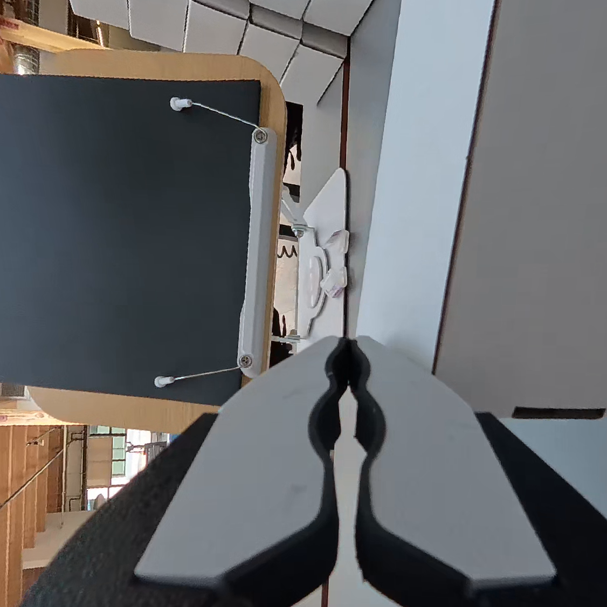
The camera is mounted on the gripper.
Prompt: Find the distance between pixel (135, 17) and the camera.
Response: 526 millimetres.

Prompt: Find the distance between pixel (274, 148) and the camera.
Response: 416 millimetres.

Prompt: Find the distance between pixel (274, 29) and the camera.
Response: 500 millimetres.

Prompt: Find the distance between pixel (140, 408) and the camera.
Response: 418 millimetres.

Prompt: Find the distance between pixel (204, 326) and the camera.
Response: 410 millimetres.

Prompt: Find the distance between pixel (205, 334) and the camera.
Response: 409 millimetres.

